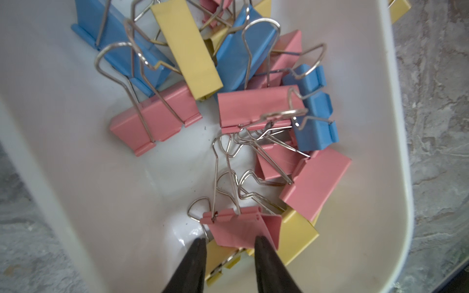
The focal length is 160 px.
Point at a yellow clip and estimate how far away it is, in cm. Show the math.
Position in the image: (173, 16)
Edges: (172, 53), (203, 40)
Apparent size = √((203 − 172)² + (53 − 40)²) = 34 px
Actual size ≈ 1.9 cm
Distance from the camera = focal length × actual size / apparent size = 160 × 1.9 / 34 = 8.9 cm
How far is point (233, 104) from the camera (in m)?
0.10
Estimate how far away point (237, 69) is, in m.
0.10
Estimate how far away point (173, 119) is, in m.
0.10
